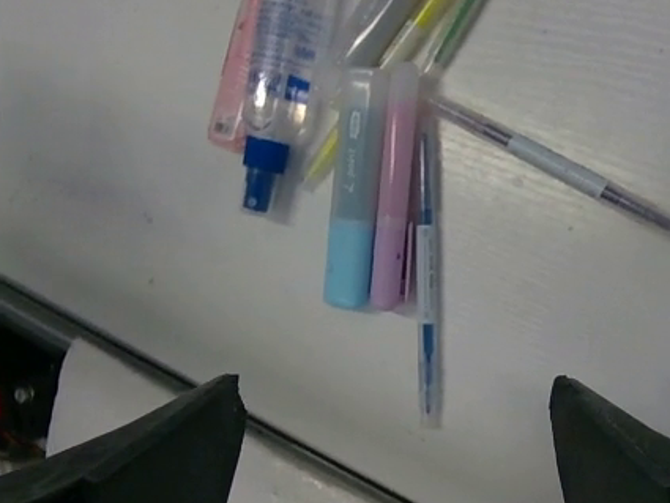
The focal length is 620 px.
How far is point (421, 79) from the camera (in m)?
0.302
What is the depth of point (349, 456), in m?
0.337
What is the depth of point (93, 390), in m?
0.407
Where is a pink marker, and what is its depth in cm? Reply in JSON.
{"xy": [402, 101], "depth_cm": 29.0}
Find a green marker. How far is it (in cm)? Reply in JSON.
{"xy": [456, 35], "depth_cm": 29.3}
